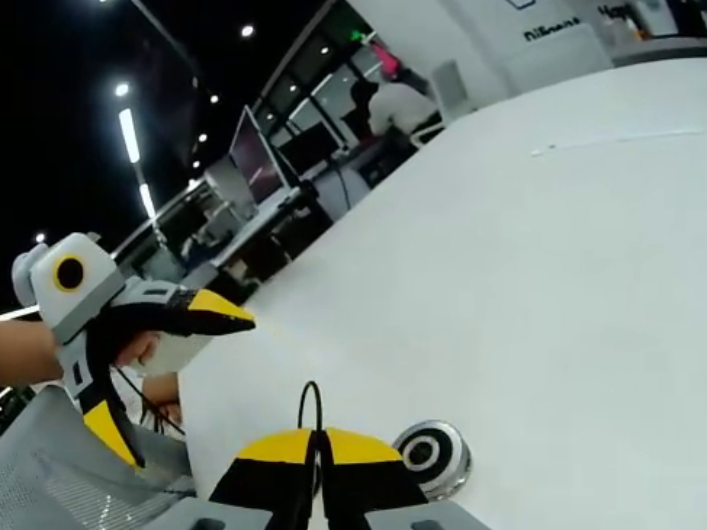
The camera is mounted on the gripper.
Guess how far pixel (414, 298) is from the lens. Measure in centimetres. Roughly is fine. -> 28
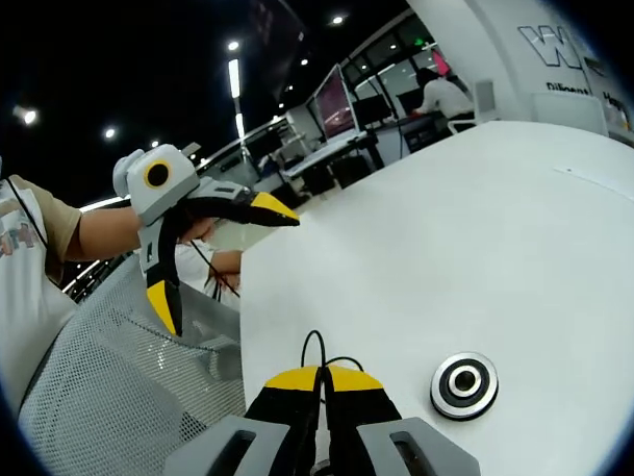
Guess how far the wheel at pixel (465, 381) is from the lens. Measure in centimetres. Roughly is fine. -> 8
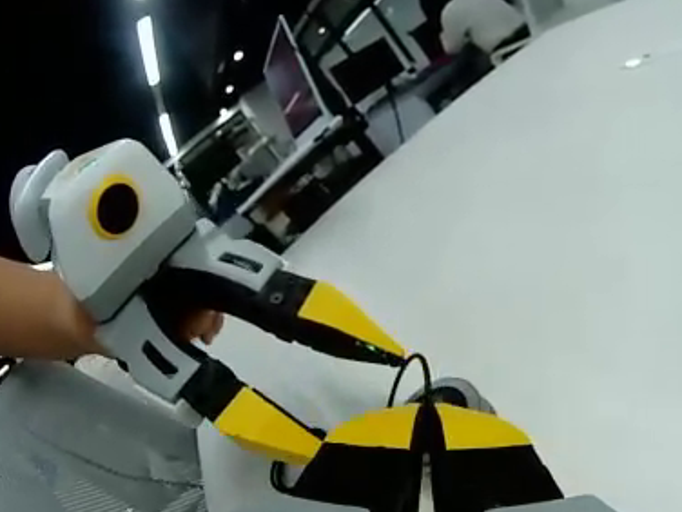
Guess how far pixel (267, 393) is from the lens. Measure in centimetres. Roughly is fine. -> 30
